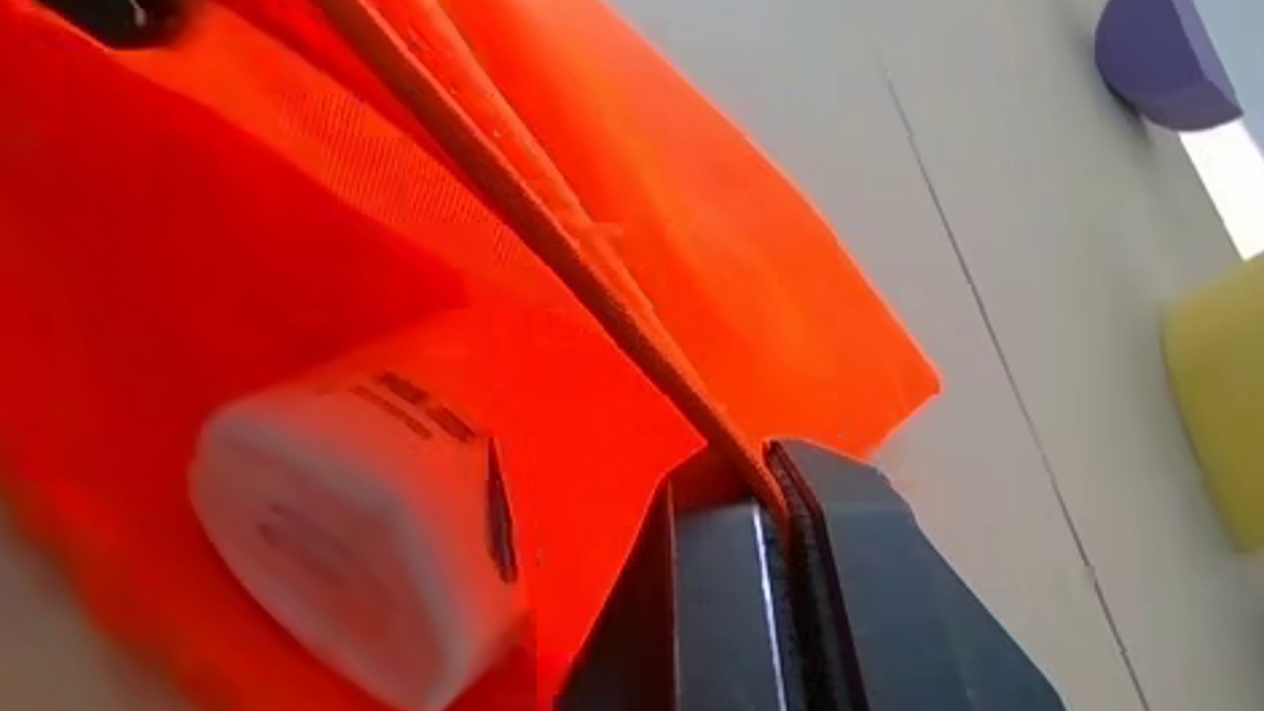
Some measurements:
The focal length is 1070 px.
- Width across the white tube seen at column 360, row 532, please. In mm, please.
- 41 mm
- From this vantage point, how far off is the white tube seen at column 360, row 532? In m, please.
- 0.119 m
